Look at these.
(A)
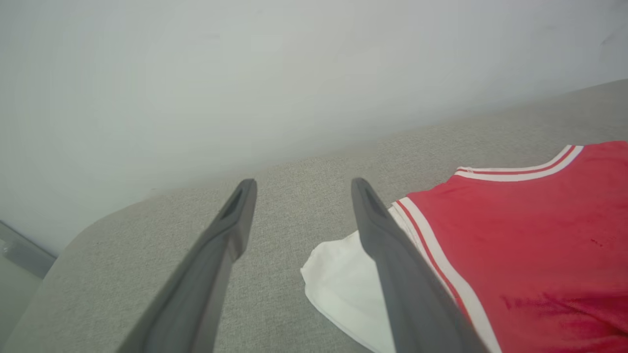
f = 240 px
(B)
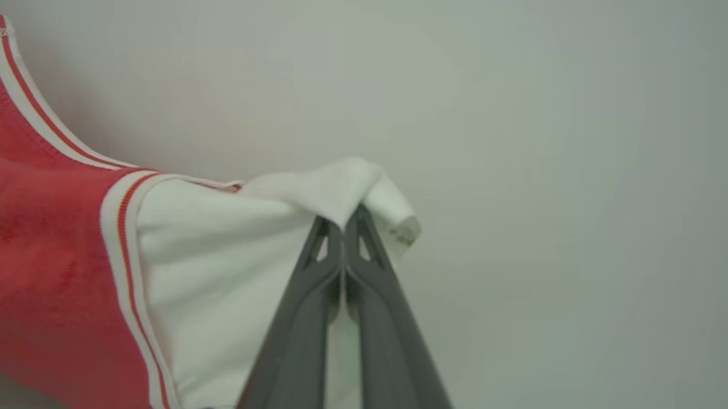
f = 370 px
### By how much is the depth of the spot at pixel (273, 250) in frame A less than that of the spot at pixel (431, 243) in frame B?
4.4 cm

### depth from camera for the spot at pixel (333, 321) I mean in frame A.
Approximately 18.4 cm

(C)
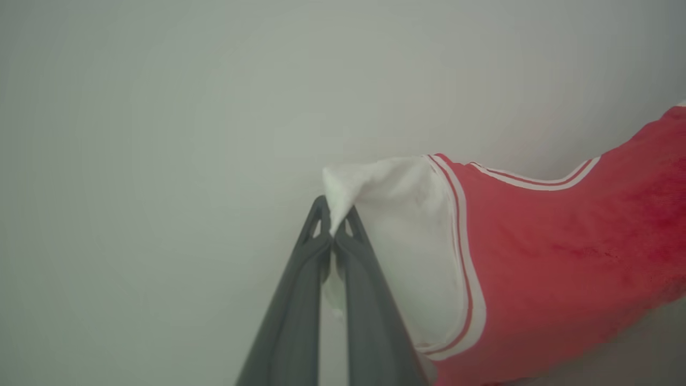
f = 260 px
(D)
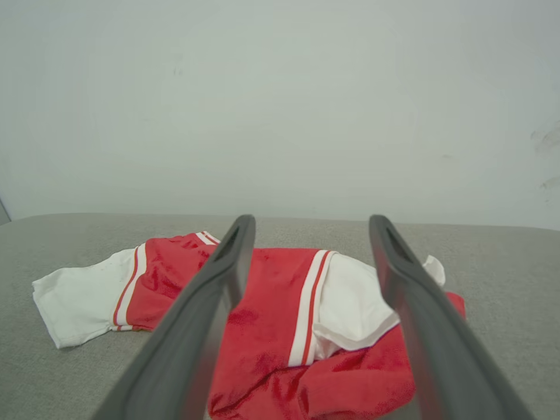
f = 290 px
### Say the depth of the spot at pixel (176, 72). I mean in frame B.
Approximately 24.4 cm

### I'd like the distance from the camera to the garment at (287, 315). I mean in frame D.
Approximately 22.7 cm

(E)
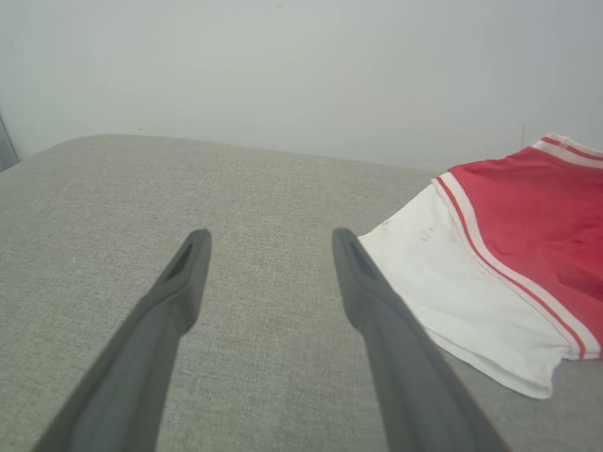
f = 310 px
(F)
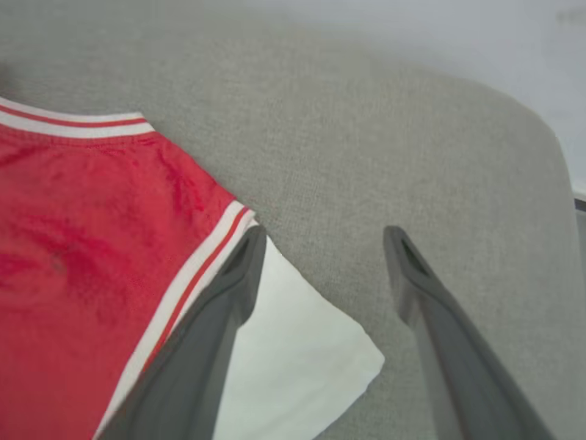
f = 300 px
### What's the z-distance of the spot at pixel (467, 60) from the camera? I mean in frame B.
Approximately 22.3 cm

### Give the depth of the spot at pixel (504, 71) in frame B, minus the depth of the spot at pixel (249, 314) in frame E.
3.0 cm

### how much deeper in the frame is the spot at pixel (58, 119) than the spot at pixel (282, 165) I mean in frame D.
Approximately 10.9 cm

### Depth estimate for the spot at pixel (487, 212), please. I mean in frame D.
Approximately 55.4 cm

